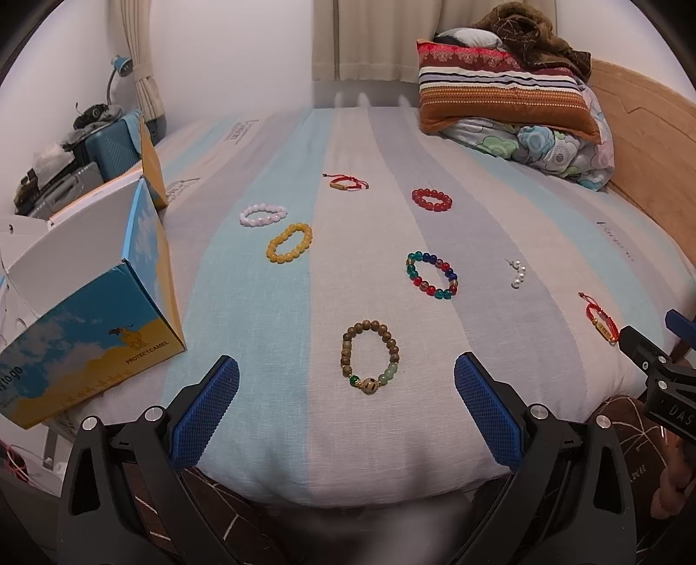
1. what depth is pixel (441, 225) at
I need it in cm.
37.1 cm.
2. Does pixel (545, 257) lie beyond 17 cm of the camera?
Yes.
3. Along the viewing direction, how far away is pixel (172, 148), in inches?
32.5 in.
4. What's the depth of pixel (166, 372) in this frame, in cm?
20.8 cm.
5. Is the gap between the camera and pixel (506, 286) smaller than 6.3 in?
No.
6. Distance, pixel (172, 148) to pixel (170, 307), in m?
0.995 m.
